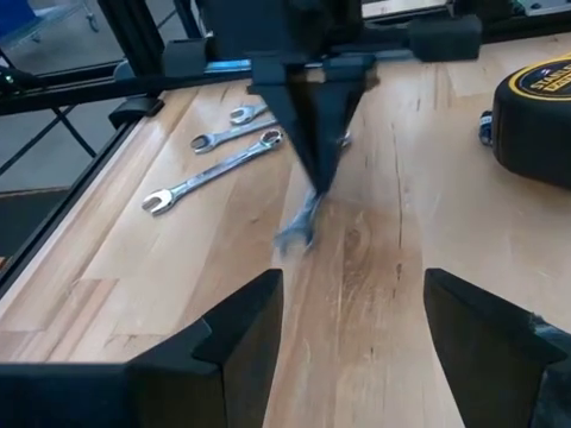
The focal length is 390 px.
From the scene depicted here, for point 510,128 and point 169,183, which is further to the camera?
point 169,183

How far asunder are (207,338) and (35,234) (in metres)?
0.304

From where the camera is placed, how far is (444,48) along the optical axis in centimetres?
19.4

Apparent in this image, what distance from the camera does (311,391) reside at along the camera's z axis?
17.2cm

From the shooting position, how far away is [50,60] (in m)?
3.329

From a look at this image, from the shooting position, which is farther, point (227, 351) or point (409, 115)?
point (409, 115)

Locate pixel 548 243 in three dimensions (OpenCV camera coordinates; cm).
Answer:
(14.0, 1.5, 19.1)

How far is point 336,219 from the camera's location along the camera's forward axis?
0.244 m

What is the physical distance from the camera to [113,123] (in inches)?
16.96

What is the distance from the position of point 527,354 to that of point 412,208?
7.15 inches

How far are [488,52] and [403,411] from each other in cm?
33.5

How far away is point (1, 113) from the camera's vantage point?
52.9 cm

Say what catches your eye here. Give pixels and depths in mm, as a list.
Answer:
- wrench [299, 226]: 247 mm

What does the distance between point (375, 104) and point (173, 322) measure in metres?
0.238

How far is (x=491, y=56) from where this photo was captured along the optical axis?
34.2 cm

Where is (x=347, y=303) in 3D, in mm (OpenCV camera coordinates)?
(33, 47, 198)

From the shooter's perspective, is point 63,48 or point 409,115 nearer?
point 409,115

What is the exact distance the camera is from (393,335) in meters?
0.179
